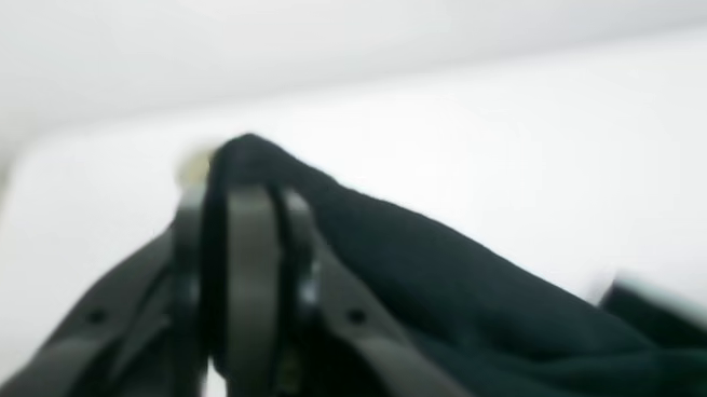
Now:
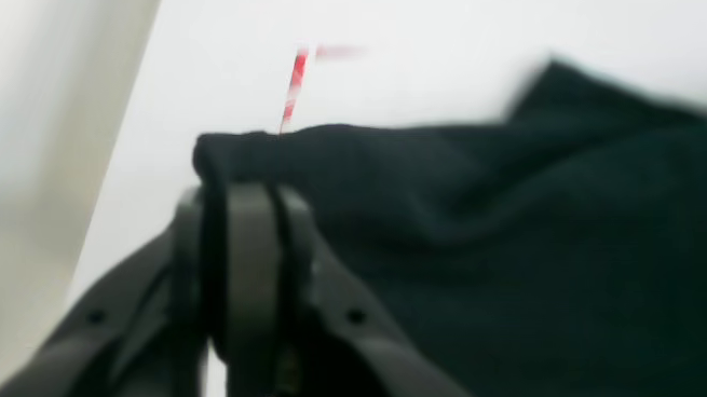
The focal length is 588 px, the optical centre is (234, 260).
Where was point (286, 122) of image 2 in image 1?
hidden
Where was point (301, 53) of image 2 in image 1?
hidden
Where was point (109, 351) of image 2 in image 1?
on the gripper
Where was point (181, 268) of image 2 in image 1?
on the gripper
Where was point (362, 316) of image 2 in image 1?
on the gripper
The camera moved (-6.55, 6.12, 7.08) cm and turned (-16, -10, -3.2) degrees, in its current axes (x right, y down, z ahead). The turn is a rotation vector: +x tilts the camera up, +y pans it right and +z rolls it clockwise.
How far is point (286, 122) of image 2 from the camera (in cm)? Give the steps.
Match in image 1: hidden, so can't triangulate
Estimated depth ≈ 42.8 cm
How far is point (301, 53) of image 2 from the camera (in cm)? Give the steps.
Match in image 1: hidden, so can't triangulate
Estimated depth ≈ 44.4 cm
